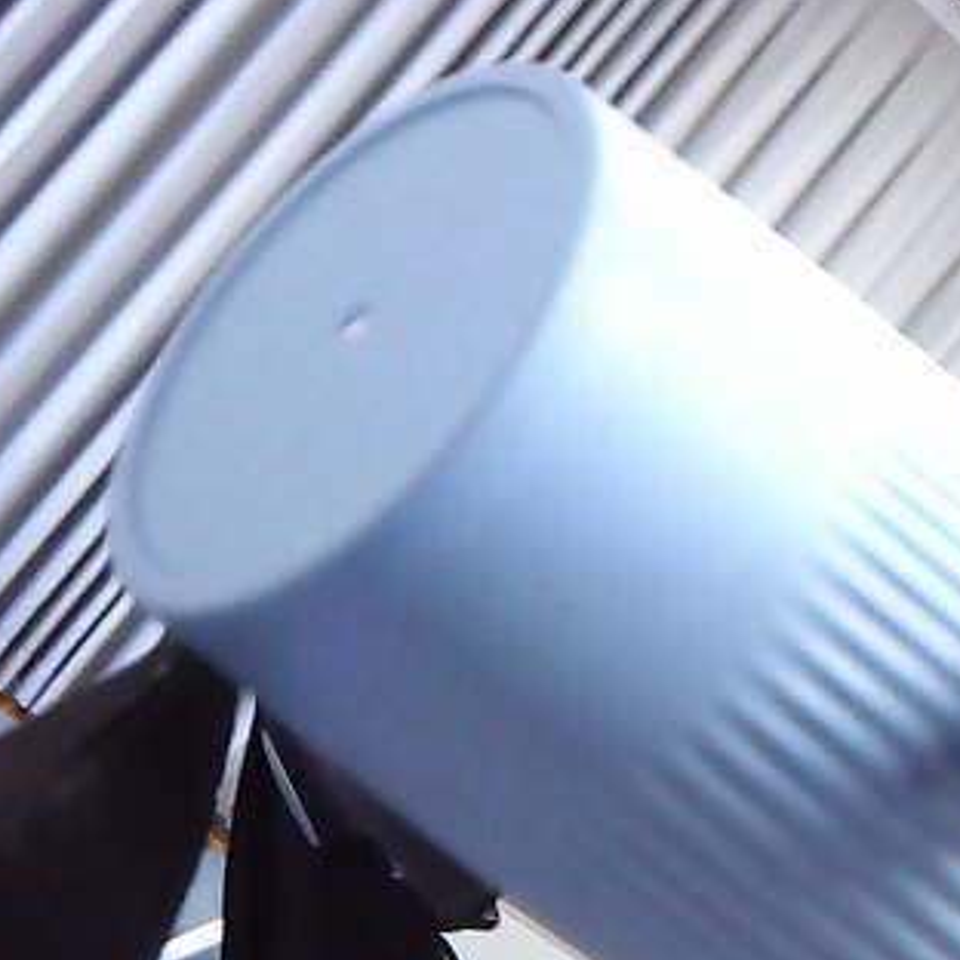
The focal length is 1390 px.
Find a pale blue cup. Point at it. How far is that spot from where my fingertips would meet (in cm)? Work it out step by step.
Where the fingertips would meet: pixel (674, 659), depth ~ 13.3 cm
Pale blue cup: pixel (592, 561), depth ~ 11.9 cm
Forward = object depth - fingertip depth = 11.9 - 13.3 = -1.4 cm
Right of the fingertips ~ -0.7 cm
Down from the fingertips ~ -1.1 cm
Total distance = sqrt(forward**2 + right**2 + down**2) = sqrt((-1.4)**2 + (-0.7)**2 + (-1.1)**2) = 1.9 cm
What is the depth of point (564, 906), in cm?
13.4
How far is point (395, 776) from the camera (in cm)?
12.8
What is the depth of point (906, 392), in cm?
13.9
